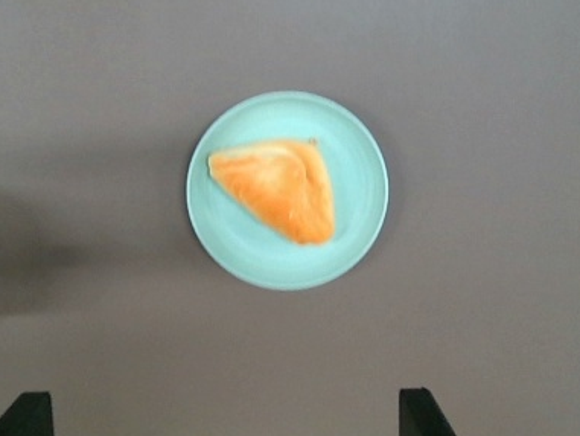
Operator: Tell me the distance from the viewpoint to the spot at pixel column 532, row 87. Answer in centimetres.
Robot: 57.9
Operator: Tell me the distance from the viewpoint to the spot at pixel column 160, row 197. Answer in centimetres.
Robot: 60.2
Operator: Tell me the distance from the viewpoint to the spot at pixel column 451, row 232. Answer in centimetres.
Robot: 62.0
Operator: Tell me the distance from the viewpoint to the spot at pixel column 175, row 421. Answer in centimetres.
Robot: 67.7
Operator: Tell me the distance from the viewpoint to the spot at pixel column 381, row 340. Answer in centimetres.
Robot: 65.4
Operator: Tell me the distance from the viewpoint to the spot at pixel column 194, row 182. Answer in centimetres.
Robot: 58.2
